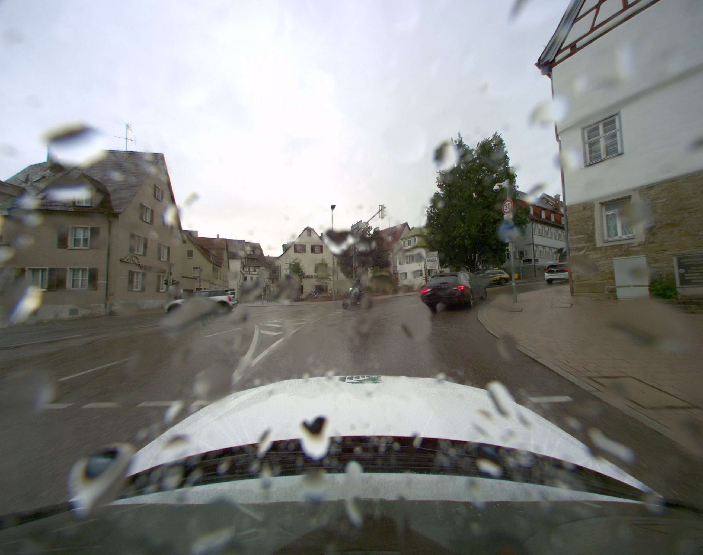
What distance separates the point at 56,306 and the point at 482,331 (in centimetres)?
2873

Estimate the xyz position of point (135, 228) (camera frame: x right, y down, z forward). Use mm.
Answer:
(-19333, -4100, 23014)

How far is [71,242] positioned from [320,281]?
2438cm

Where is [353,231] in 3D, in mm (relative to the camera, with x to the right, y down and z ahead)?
(-242, -3790, 22556)

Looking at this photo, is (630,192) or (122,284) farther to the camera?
(122,284)

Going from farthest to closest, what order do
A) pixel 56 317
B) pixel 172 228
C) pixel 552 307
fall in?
pixel 172 228
pixel 56 317
pixel 552 307

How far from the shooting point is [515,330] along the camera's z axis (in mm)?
6128

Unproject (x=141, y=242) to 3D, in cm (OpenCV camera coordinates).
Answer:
(-1952, -295, 2389)

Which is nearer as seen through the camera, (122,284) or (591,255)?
(591,255)

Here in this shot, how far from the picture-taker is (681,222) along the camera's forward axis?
8332mm

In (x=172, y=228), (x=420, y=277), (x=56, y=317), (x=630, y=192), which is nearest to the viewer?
(x=630, y=192)

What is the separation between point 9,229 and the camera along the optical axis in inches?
754

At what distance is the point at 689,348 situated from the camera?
4.34m

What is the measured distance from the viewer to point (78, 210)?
20.3 meters

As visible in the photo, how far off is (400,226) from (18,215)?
59006 mm

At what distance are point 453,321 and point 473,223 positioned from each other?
2444 cm

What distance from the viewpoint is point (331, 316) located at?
35.2 feet

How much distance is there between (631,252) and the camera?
9271mm

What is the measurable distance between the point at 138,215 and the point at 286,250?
1829 centimetres

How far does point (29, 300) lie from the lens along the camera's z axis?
19.4 meters

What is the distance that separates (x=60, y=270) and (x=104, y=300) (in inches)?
145

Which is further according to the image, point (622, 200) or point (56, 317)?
point (56, 317)

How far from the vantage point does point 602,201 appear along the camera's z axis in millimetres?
10021
